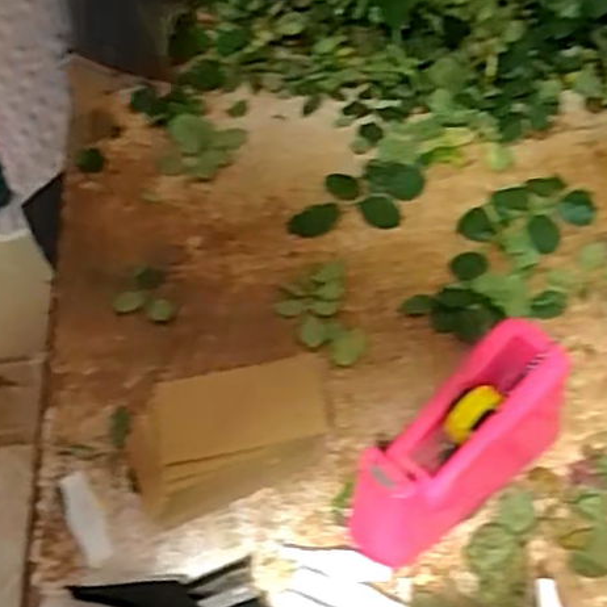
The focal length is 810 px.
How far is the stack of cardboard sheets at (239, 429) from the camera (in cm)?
69.0
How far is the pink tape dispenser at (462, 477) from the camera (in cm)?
63.8
